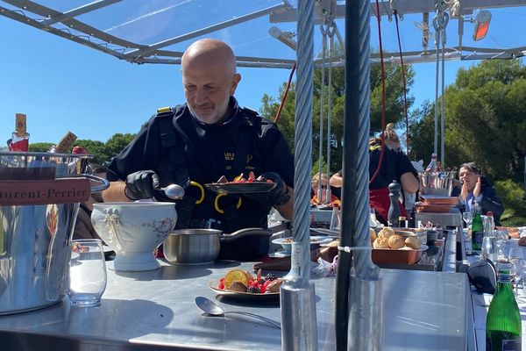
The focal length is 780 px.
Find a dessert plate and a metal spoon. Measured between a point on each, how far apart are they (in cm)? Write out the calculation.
Dessert plate: at (245, 294), depth: about 171.8 cm
Metal spoon: at (221, 311), depth: about 161.9 cm
Difference in the image plane: about 5.1 cm
Depth difference = 171.8 - 161.9 = 9.9 cm
Distance = sqrt(difference in the image plane^2 + depth difference^2) = sqrt(5.1^2 + 9.9^2) = 11.1 cm
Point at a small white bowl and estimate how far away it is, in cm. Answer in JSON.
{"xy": [134, 231], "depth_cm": 201.0}
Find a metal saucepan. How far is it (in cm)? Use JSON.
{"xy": [202, 244], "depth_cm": 219.1}
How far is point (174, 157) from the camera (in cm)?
290.8
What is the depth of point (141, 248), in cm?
206.8
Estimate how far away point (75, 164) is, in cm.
172.7
